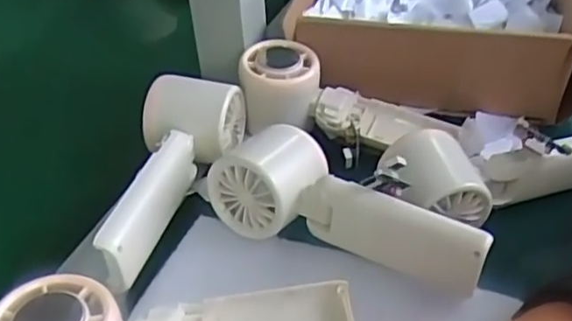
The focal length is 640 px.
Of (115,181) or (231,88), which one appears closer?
(231,88)

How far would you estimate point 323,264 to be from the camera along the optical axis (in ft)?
1.218

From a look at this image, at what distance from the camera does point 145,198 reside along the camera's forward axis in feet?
1.223

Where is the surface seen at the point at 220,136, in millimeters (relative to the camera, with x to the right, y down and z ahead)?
(-43, -16, 427)

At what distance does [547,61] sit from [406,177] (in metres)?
0.160

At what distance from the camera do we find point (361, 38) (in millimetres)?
443

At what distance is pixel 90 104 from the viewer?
559 millimetres

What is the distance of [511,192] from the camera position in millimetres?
391

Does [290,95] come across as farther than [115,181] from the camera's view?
No

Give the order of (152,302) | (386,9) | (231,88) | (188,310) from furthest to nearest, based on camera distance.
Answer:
(386,9)
(231,88)
(152,302)
(188,310)

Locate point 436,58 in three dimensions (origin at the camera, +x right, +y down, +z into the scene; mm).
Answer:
(106, -72, 445)

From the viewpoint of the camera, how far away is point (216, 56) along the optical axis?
467mm

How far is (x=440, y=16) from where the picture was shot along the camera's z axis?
542 mm

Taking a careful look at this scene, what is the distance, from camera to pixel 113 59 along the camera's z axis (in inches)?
27.86

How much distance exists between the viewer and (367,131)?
1.551 ft

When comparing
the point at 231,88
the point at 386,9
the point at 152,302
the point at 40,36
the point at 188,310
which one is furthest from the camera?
the point at 40,36

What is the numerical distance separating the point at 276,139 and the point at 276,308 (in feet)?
0.379

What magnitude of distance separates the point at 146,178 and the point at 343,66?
163 mm

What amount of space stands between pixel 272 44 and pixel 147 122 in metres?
0.106

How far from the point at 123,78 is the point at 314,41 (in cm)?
31.8

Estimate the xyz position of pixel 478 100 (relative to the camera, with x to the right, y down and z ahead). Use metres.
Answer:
(0.142, -0.045, 0.465)

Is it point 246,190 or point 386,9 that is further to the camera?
point 386,9

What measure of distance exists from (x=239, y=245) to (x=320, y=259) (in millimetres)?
51
